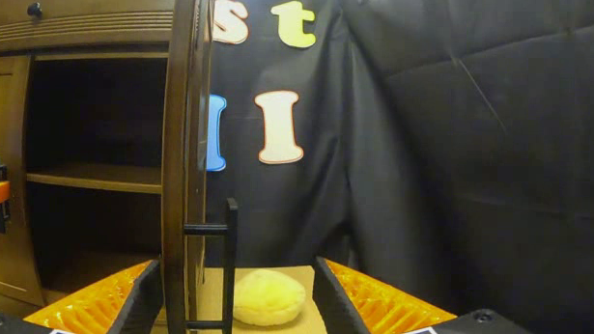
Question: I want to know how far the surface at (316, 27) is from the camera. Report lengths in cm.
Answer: Looks like 121 centimeters.

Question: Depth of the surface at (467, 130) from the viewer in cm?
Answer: Roughly 71 centimeters from the viewpoint.

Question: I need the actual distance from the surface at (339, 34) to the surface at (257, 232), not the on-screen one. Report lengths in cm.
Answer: ~98 centimeters

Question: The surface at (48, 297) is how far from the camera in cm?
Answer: It's 38 centimeters away.

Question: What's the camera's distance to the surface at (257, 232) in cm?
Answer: Maybe 111 centimeters.

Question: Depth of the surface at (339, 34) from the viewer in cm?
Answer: The surface at (339, 34) sits about 122 centimeters away.

